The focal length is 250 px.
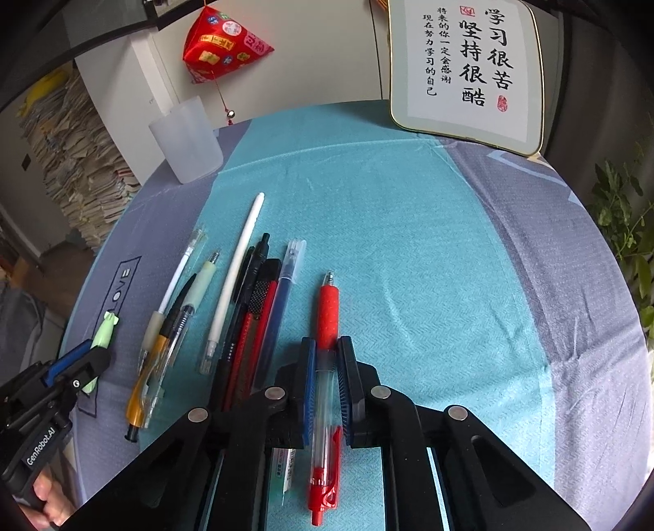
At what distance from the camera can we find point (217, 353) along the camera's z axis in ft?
0.446

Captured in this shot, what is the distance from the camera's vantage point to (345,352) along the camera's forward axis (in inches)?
4.10

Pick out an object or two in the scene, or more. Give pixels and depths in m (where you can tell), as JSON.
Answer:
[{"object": "plant", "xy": [625, 228]}, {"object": "framed calligraphy board", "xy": [462, 69]}, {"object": "red gel pen", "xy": [327, 319], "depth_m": 0.130}]

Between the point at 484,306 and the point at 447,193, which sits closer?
the point at 484,306

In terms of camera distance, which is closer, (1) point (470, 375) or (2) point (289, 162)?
(1) point (470, 375)

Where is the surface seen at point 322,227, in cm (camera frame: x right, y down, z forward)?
(-0.2, -3.7, 18.0)

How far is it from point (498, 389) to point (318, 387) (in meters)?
0.093

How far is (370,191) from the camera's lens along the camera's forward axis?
194mm

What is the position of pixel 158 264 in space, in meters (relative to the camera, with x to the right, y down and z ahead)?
(-0.150, -0.013, 0.192)

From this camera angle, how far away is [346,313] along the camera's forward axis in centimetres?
14.0

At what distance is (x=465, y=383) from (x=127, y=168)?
3.625 ft

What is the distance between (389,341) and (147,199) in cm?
34.5

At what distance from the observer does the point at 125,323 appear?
161mm

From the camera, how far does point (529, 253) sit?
5.40 inches

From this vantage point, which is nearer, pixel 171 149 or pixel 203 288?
pixel 203 288

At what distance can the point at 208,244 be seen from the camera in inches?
7.58

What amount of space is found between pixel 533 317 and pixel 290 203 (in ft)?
0.650

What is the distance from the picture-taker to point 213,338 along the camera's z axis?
13.7 centimetres
